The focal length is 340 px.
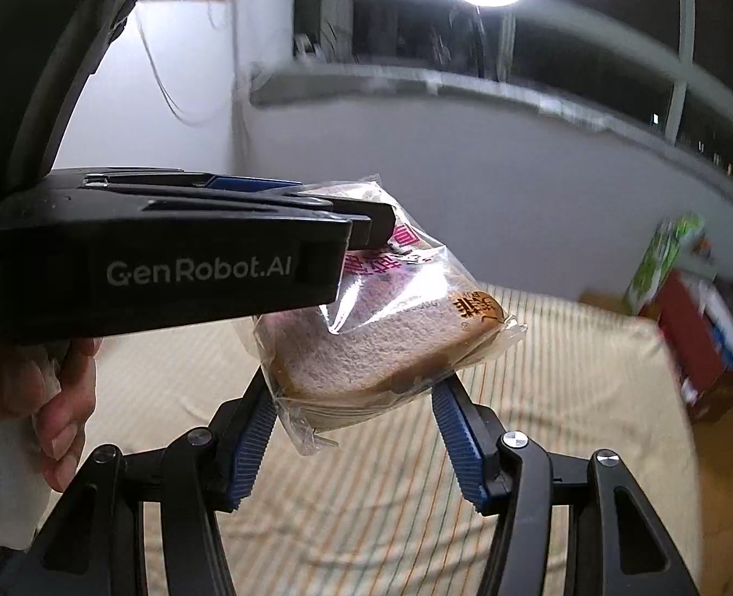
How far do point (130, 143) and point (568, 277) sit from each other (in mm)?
1016

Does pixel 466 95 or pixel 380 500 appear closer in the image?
pixel 380 500

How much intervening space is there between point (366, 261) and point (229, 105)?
782 millimetres

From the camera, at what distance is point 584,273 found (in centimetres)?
73.8

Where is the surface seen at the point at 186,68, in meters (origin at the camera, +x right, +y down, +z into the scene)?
(-0.360, -0.462, 0.487)

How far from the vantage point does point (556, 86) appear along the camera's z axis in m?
1.016

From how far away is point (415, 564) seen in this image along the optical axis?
0.508ft

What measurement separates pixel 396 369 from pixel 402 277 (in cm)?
3.4

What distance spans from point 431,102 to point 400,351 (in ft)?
2.145

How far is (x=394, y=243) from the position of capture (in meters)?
0.126

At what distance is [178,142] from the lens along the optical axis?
21.95 inches

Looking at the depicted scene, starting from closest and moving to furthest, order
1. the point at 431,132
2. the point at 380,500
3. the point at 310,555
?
the point at 310,555 < the point at 380,500 < the point at 431,132

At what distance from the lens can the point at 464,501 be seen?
0.189m

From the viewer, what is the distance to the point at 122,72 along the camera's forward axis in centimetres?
35.2

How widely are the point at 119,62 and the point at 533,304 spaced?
2.321 feet

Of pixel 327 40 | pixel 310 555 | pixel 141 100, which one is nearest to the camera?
pixel 310 555

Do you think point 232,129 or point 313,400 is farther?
point 232,129

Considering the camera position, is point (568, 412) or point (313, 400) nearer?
point (313, 400)

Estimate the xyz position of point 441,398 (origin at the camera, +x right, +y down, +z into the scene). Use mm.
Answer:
(25, 33, 106)

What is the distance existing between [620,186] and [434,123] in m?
0.453

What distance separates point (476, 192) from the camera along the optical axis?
0.694 m

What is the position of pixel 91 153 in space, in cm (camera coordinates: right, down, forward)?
(-43.7, -22.7, 36.2)

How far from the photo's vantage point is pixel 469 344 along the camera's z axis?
101 mm
